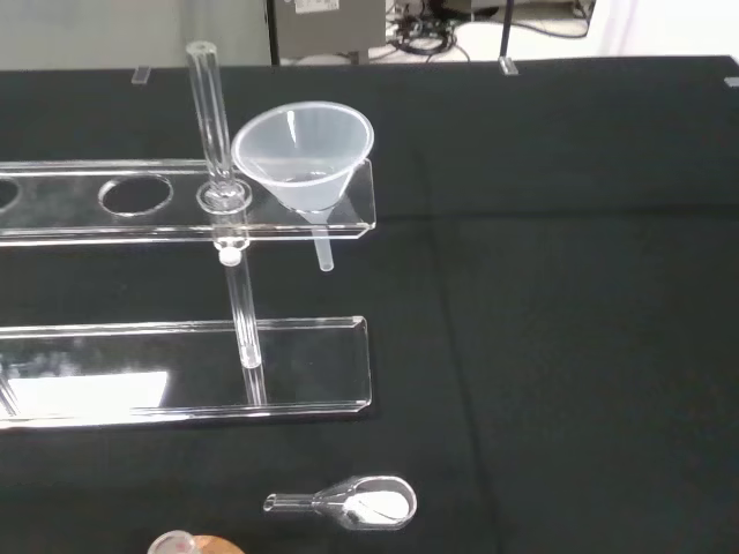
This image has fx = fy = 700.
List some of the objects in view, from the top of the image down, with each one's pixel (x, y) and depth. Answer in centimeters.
- black cable bundle: [410, 27], 260.5 cm
- gray metal box: [303, 28], 203.0 cm
- white plastic funnel: [306, 155], 48.1 cm
- clear glass tube: [223, 197], 45.8 cm
- clear acrylic rack: [76, 373], 58.6 cm

